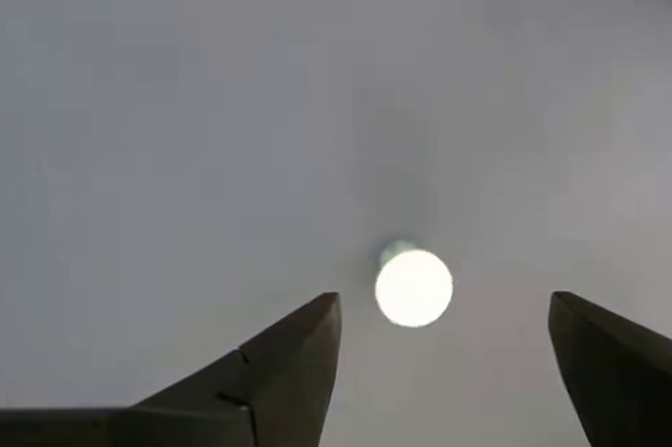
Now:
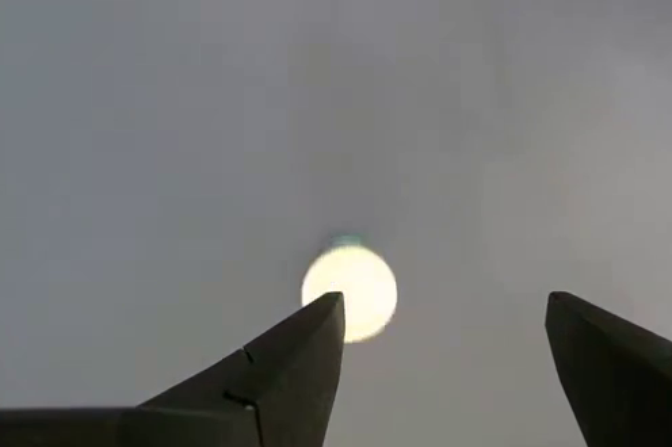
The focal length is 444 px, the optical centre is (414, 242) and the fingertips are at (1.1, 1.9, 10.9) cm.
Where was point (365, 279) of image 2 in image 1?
[424, 280]
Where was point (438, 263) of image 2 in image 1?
[480, 264]
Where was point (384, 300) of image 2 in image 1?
[437, 299]
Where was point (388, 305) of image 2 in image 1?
[441, 304]
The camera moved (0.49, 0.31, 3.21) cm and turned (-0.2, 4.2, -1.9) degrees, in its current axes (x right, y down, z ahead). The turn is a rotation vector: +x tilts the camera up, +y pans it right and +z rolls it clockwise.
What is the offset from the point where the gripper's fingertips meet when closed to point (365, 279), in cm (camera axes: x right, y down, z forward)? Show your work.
Same point in image 1: (424, 280)
Lens distortion: small
Without the rotation = (424, 280) rotated by (0.2, -4.2, 1.9) degrees = (390, 278)
Parallax in x = 390 − 365 = 25 px
Pixels from centre = 390 − 414 = -24 px
Depth = (focal length × move right − pixels from centre × move ahead) ÷ parallax = (444 × 0.49 − (-24) × 3.21) ÷ 25 = (217.56 − (-77.04)) ÷ 25 = 294.6 ÷ 25 = 11.8 cm
Right of the camera = (x − centre x) × depth ÷ focal length = (365 − 414) × 11.8 ÷ 444 = -1.3 cm
Down from the camera = (y − centre y) × depth ÷ focal length = (279 − 242) × 11.8 ÷ 444 = 1.0 cm
Offset = (right, down, depth) − fingertips = (-1.3, 1.0, 11.8) − (1.1, 1.9, 10.9) = (-2.4, -0.9, 0.9) cm
Between the fingers? maybe
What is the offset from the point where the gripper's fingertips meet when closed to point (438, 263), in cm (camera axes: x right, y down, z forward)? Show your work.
Same point in image 1: (480, 264)
Lens distortion: small
Without the rotation = (480, 264) rotated by (0.2, -4.2, 1.9) degrees = (446, 264)
Parallax in x = 446 − 438 = 8 px, too small to triangulate
Estimated depth ≈ 17.7 cm
Right of the camera = (x − centre x) × depth ÷ focal length = (438 − 414) × 17.7 ÷ 444 = 1.0 cm
Down from the camera = (y − centre y) × depth ÷ focal length = (263 − 242) × 17.7 ÷ 444 = 0.8 cm
Offset = (right, down, depth) − fingertips = (1.0, 0.8, 17.7) − (1.1, 1.9, 10.9) = (-0.1, -1.1, 6.8) cm
Between the fingers? no
